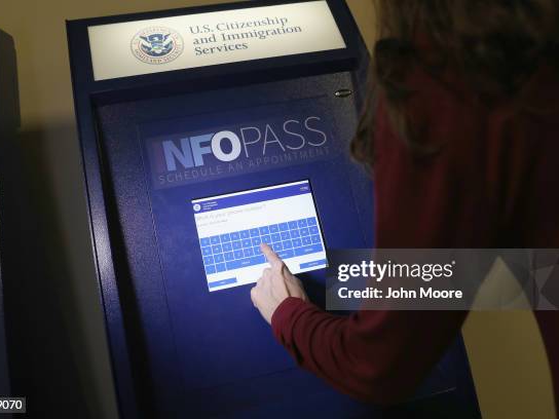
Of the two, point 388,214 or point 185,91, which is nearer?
point 388,214

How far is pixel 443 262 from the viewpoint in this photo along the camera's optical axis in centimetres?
77

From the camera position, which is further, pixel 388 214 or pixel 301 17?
pixel 301 17

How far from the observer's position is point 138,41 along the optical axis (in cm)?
138

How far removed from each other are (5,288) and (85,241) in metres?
0.61

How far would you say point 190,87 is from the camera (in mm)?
1382

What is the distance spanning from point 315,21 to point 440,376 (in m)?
0.88

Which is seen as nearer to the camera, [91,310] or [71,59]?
[71,59]

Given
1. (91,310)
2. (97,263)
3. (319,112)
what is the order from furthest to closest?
(91,310)
(319,112)
(97,263)

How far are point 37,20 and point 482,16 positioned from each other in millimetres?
1606

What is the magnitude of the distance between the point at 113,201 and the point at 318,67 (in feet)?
1.89

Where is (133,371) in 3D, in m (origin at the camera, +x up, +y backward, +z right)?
(-0.32, -1.18, -0.29)

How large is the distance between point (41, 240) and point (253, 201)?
0.80 metres

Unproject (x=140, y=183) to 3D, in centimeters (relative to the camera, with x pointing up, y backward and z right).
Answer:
(6, -133, -31)

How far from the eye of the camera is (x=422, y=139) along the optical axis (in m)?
0.70

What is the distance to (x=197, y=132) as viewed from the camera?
1.39 meters

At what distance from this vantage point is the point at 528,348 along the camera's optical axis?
6.75 ft

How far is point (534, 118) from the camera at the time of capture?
684 millimetres

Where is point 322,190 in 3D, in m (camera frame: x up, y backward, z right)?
(0.04, -1.40, 0.10)

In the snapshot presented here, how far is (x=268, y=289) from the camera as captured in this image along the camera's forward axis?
3.91ft

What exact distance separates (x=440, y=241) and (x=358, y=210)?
68cm

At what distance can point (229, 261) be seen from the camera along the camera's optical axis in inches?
51.3

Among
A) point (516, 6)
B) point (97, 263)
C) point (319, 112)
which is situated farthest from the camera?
point (319, 112)
